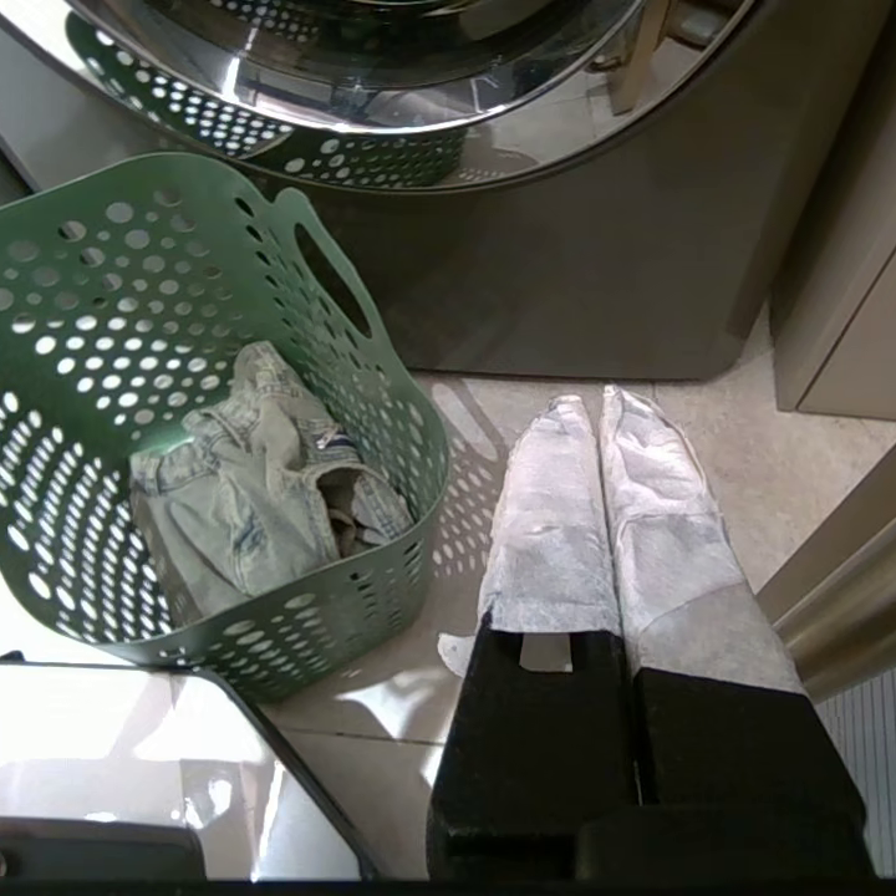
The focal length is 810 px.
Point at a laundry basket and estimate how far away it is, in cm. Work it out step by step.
Pixel: (40, 286)
Edge pixels: (16, 202), (304, 687)
Size in the image = sqrt((304 - 16)^2 + (687 - 202)^2) = 564 px
True size: about 44.2 cm
Depth = focal length * true size / size in the image = 810 * 44.2 / 564 = 63.5 cm
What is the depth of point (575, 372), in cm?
86.1
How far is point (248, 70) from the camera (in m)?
0.52
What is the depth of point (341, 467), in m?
0.76
